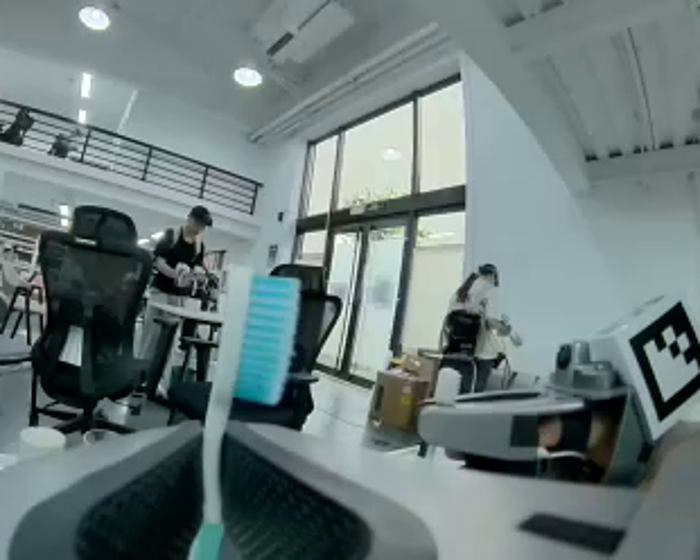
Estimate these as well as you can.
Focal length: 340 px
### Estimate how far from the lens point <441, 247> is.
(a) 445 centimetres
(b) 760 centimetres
(a)

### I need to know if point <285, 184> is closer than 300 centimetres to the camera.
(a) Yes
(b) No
(b)

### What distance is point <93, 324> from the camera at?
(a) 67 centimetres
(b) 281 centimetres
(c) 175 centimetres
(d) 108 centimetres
(d)

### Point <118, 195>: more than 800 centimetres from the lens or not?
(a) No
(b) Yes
(a)

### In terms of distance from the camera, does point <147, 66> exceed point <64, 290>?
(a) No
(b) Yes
(b)

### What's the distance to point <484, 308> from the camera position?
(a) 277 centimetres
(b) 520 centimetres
(a)

